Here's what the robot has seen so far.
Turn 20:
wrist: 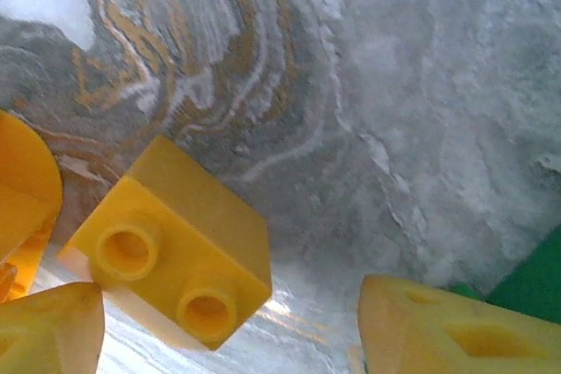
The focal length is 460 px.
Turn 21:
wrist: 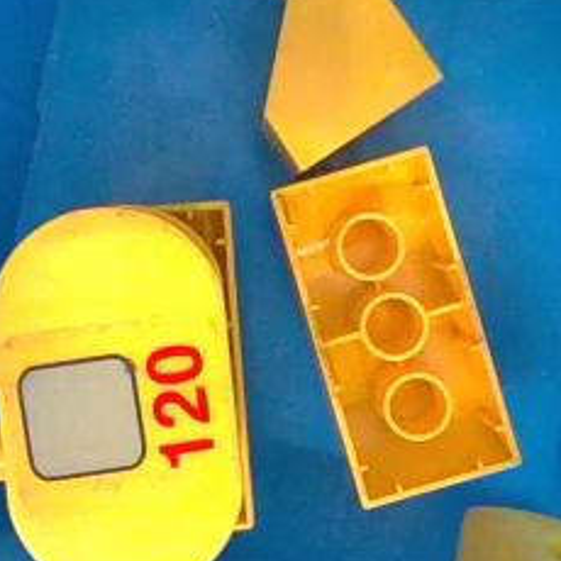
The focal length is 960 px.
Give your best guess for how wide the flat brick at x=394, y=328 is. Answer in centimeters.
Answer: 3.1 cm
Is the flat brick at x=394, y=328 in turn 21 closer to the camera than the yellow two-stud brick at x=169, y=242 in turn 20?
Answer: no
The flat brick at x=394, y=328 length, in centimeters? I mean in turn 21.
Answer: 6.4 cm
